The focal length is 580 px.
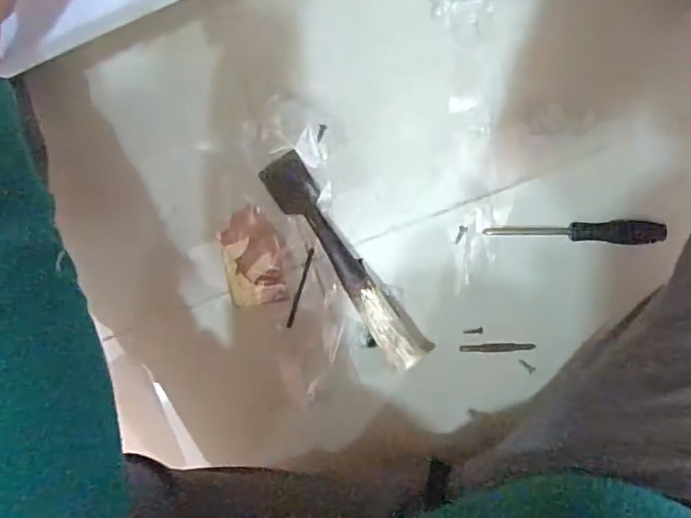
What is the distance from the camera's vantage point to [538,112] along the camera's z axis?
47.8 cm

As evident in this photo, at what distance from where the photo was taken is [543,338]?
1.636 ft

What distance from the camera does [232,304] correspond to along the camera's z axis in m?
0.520

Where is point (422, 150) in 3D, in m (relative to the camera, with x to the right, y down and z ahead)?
(0.065, -0.092, 0.496)

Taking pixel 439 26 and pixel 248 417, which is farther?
pixel 248 417

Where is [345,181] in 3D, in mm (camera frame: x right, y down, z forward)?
(-1, -66, 500)

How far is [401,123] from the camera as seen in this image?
1.623ft

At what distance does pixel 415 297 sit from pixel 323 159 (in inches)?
5.64

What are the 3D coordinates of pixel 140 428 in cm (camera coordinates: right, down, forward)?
(-19.5, 16.1, 55.4)

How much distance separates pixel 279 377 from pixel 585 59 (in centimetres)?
36.8

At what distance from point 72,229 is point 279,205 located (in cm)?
17.8

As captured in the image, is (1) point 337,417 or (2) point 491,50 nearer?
(2) point 491,50

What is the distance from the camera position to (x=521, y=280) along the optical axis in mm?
498

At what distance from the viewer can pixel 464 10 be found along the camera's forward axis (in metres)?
0.469

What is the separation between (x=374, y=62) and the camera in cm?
48.4

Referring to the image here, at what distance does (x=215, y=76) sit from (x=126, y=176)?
0.412 ft

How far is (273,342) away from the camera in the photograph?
1.710ft

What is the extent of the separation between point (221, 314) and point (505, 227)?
258mm

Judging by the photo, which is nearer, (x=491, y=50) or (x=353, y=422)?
(x=491, y=50)

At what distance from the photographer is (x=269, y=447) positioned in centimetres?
52.1

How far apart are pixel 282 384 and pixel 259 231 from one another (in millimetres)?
138
